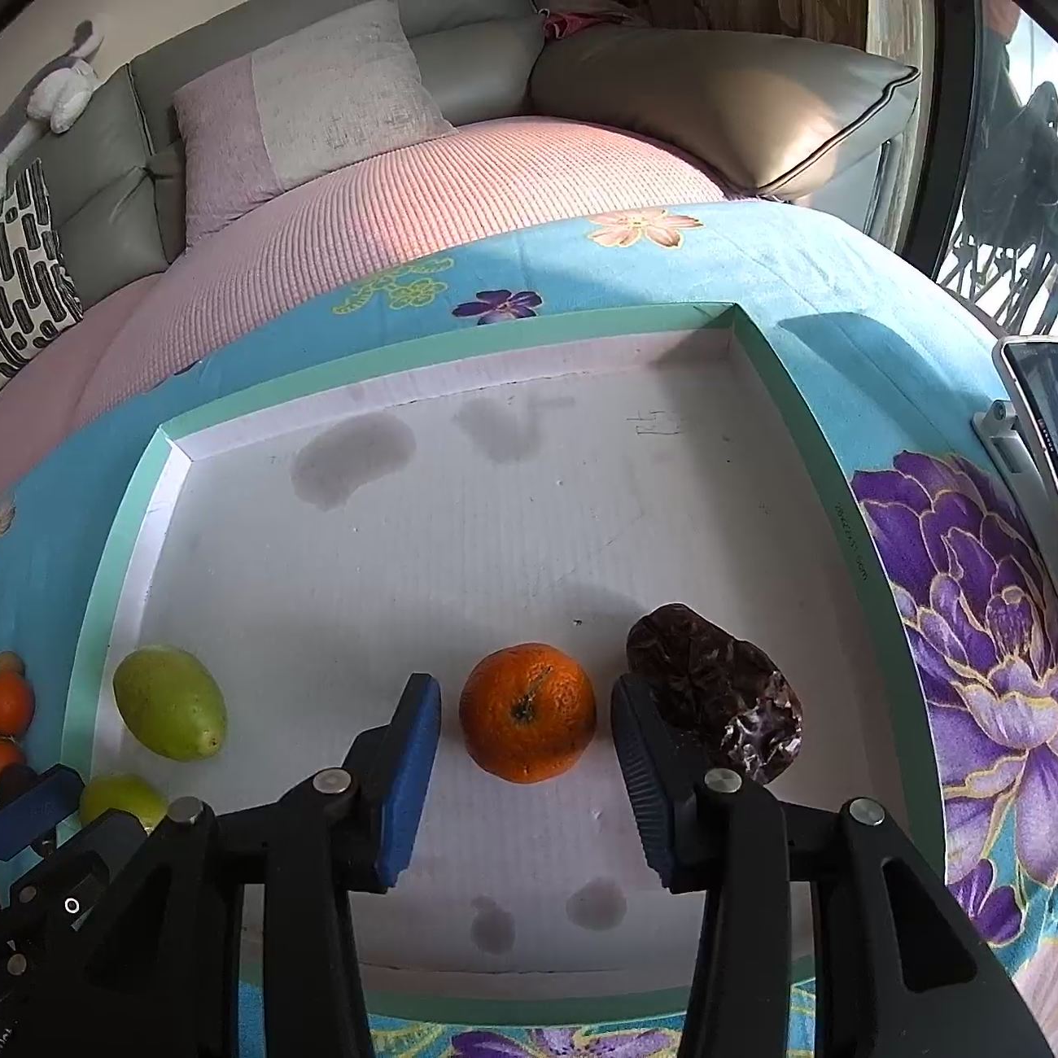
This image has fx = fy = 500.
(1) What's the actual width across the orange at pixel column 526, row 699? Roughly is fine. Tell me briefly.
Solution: Probably around 0.03 m.
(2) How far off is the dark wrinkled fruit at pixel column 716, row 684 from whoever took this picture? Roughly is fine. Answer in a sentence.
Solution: It's roughly 0.11 m from the lens.
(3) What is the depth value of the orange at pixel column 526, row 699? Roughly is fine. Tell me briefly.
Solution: Close to 0.12 m.
